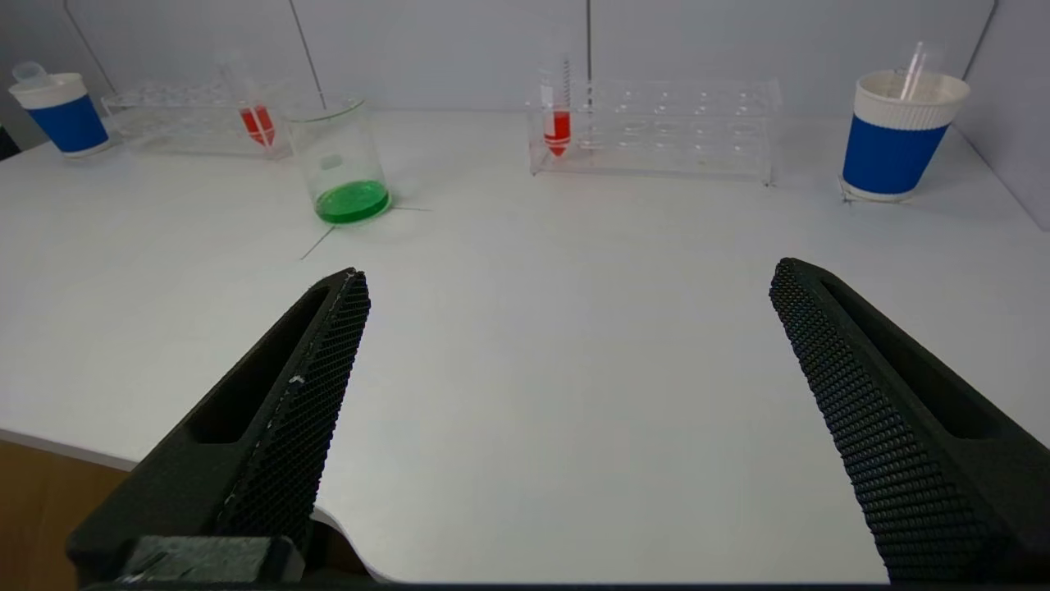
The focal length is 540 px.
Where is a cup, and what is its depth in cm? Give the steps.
Pixel: (337, 158)
Opposite edges: (299, 166), (374, 146)
Size in the image = √((374 − 299)² + (166 − 146)²) = 78 px
Actual size ≈ 6.9 cm
Distance = focal length × actual size ÷ size in the image = 540 × 6.9 ÷ 78 = 47.8 cm
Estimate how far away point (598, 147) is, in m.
0.535
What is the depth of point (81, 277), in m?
0.473
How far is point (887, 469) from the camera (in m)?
0.084
